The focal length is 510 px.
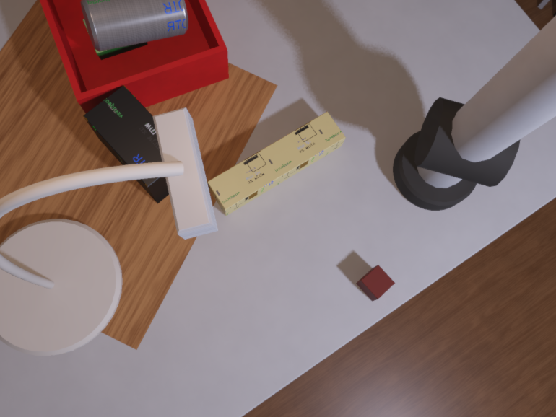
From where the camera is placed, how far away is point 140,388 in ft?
2.052

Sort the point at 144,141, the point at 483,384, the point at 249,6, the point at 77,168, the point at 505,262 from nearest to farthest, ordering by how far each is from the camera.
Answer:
the point at 144,141
the point at 77,168
the point at 249,6
the point at 483,384
the point at 505,262

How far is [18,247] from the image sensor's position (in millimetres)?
640

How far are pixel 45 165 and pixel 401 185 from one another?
0.481 meters

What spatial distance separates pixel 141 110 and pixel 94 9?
13.1cm

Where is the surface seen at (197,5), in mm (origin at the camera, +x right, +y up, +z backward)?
(-111, 279, -706)

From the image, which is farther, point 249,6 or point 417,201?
point 249,6

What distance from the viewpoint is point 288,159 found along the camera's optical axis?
67.8 centimetres

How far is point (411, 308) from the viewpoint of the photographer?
4.319 feet

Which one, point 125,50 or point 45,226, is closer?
point 45,226

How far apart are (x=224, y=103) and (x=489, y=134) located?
1.208ft

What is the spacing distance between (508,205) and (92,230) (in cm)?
56.4

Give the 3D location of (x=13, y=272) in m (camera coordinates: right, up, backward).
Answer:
(-0.261, -0.063, -0.505)

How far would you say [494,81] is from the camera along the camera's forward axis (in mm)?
474

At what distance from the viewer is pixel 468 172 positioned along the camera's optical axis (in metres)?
0.594

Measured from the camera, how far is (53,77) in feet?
2.365

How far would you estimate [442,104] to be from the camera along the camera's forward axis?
0.582 m
